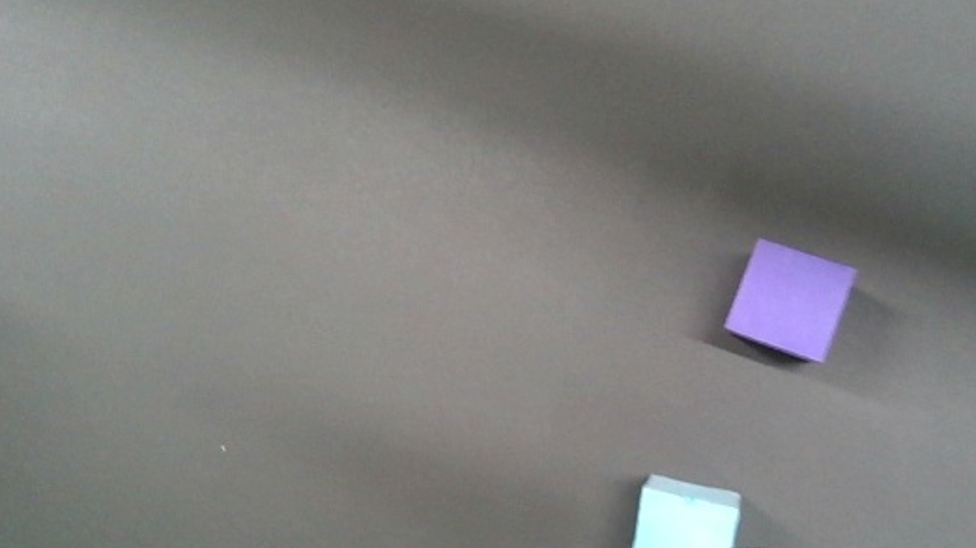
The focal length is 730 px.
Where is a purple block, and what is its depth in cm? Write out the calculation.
Pixel: (789, 298)
Endpoints: (739, 281), (840, 320)
Span in the image = sqrt((840 - 739)**2 + (320 - 281)**2) = 108 px
True span ~ 6.5 cm
Depth = focal length * true span / span in the image = 730 * 6.5 / 108 = 43.9 cm
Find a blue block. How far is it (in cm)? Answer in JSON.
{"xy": [683, 539], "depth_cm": 45.2}
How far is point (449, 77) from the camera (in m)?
0.57
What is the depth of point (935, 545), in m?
0.47
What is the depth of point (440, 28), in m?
0.58
